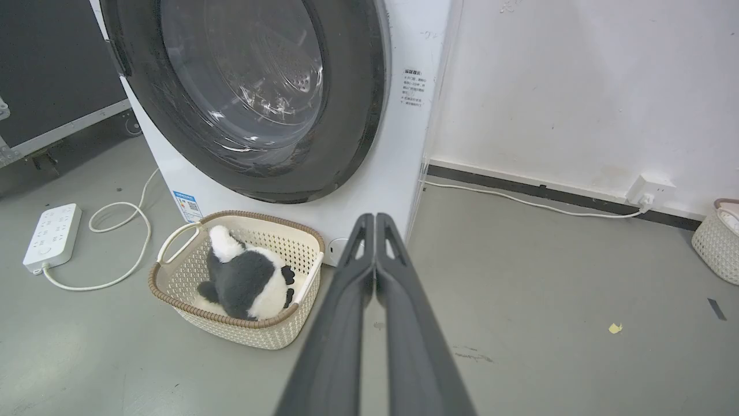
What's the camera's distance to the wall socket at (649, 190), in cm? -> 82.1 centimeters
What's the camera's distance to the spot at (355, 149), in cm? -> 41.1 centimeters
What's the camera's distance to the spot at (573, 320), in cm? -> 63.4 centimeters
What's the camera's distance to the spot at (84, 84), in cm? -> 97.9 centimeters
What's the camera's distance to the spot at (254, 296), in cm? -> 53.6 centimeters
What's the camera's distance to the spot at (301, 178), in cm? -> 48.1 centimeters
